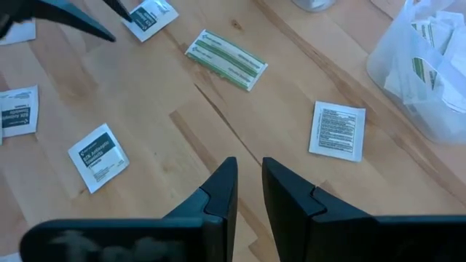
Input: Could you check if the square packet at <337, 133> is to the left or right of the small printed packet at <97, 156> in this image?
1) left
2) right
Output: 2
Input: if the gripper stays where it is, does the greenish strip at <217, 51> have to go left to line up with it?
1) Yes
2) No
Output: 2
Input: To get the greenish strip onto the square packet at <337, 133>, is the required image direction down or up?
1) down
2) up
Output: 1
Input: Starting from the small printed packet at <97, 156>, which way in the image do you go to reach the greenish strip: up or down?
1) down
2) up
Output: 2
